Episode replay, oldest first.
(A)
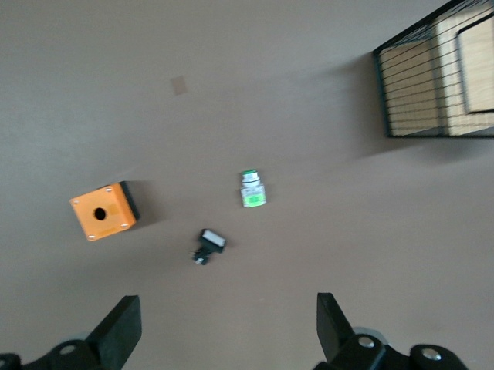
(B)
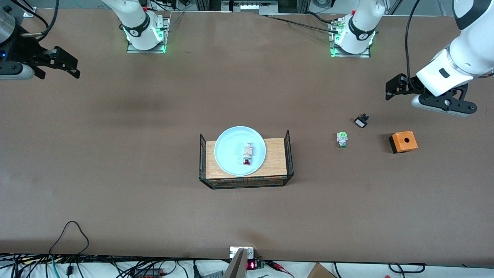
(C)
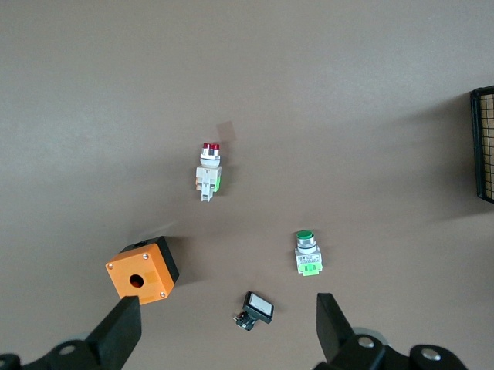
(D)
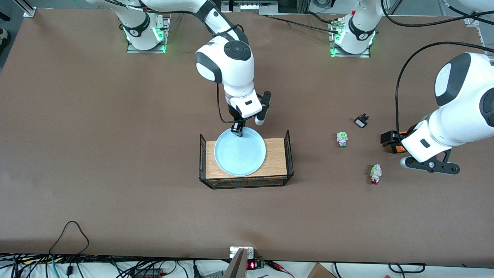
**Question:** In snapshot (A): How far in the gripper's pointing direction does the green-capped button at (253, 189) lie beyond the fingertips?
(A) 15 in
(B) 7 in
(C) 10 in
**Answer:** (A)

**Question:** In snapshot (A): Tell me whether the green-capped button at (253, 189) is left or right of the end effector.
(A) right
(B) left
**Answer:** (A)

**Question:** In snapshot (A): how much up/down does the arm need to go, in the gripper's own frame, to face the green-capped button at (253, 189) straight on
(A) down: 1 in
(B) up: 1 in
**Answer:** (B)

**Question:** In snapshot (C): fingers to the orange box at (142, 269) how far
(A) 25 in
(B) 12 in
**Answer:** (B)

